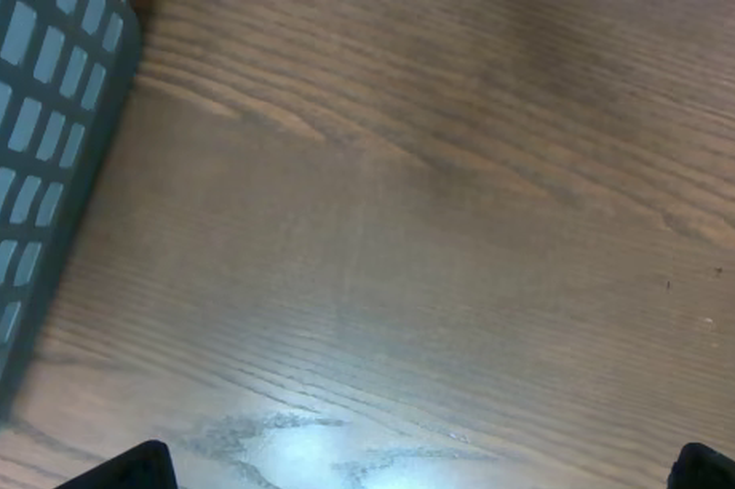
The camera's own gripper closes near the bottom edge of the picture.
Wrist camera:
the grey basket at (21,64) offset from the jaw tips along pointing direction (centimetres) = 18.7
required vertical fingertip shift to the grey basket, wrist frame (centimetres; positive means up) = 6.1
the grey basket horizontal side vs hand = left
